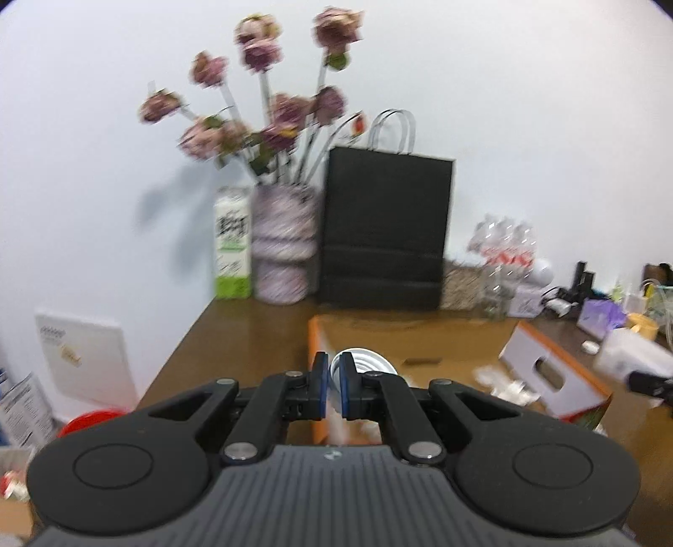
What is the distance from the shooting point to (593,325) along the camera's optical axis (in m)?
0.561

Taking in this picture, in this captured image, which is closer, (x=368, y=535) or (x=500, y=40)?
(x=368, y=535)

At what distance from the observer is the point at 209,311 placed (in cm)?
58.0

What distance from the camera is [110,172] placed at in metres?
0.646

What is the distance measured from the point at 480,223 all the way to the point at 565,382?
1.699 ft

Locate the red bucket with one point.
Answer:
(88, 420)

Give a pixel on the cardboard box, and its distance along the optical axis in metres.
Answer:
(420, 341), 0.440 metres

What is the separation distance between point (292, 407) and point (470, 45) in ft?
2.983

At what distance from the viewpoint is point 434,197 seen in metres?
0.603

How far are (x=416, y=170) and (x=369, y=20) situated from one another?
16.89 inches

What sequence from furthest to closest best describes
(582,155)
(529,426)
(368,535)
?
(582,155) > (529,426) > (368,535)

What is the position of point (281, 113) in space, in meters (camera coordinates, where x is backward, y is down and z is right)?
(-0.448, -0.269, -0.085)

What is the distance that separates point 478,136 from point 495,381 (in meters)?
0.598

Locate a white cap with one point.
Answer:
(363,364)

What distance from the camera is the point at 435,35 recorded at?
0.589 m

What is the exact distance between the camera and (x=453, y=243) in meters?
0.753

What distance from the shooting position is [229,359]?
1.394 ft

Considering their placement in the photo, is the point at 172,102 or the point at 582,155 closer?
the point at 172,102

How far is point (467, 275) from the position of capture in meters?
0.660

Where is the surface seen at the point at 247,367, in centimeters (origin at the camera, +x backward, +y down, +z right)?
(-41.3, 11.8, -12.1)
